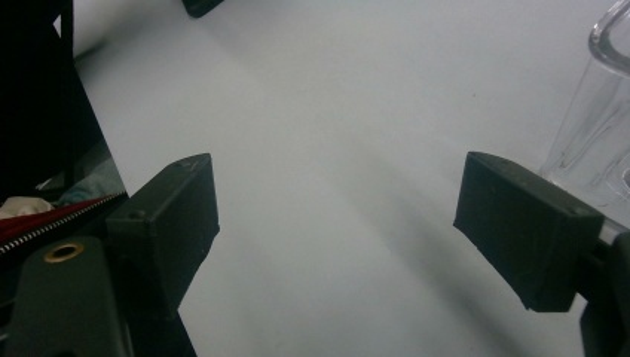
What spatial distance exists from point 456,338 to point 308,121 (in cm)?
13.3

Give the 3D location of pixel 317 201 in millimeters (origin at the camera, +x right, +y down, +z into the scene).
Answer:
(1, 12, 169)

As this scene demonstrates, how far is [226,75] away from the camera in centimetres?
24.6

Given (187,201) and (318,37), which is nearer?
(187,201)

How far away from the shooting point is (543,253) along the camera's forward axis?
6.9 centimetres

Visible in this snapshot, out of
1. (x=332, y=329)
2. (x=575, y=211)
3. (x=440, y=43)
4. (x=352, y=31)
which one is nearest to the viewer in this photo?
(x=575, y=211)

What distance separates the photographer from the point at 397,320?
13.0cm

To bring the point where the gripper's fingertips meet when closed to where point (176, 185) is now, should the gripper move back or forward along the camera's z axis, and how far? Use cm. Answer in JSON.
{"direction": "back", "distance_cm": 3.3}

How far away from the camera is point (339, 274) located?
147 mm

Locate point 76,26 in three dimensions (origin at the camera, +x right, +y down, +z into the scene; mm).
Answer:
(-309, -198, 416)

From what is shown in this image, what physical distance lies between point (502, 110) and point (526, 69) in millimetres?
26

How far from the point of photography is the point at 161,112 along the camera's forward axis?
0.259 m

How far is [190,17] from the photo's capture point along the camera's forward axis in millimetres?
307

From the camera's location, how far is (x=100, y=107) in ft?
0.988

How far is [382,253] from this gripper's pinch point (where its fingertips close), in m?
0.047

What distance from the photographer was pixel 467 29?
0.585 ft

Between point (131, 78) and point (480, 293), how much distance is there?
327mm

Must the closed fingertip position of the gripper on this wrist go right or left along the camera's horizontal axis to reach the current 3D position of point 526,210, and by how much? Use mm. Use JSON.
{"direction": "right", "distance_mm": 40}

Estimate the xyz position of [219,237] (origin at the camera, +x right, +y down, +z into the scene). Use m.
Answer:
(-0.054, 0.034, 0.183)

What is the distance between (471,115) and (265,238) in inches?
4.75

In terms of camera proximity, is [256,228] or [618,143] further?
[256,228]

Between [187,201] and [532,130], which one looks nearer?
[187,201]

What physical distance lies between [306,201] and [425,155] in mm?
64

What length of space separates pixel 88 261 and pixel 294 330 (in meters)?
0.104

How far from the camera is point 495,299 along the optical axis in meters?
0.120

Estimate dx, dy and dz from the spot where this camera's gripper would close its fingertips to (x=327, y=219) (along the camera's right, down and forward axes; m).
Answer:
(-0.002, 0.014, 0.049)

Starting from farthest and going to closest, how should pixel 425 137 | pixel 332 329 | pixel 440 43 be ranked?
pixel 440 43 > pixel 425 137 > pixel 332 329
